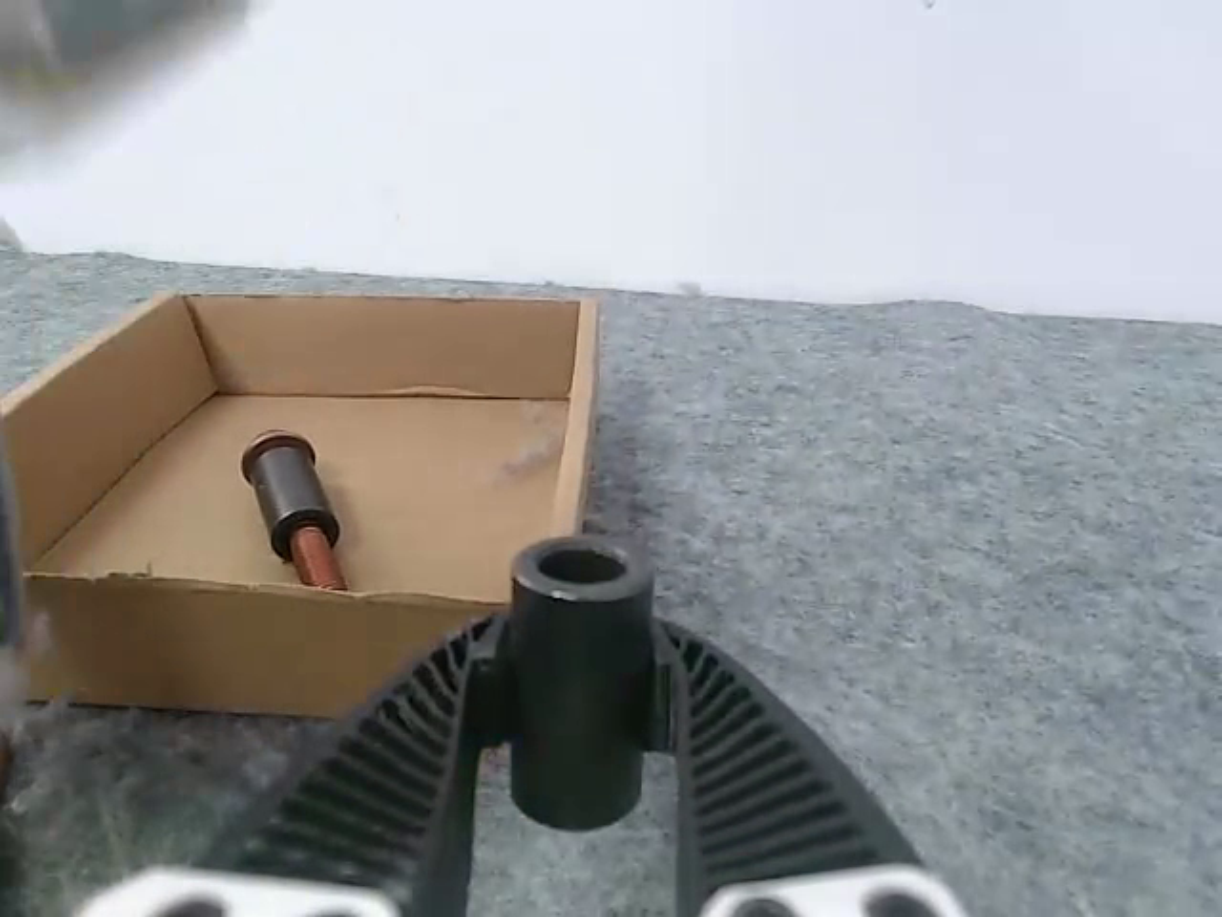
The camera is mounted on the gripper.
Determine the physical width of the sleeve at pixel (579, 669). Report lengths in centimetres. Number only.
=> 2.0
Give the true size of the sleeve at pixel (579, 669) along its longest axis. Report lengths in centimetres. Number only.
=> 4.0
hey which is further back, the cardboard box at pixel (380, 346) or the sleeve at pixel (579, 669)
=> cardboard box
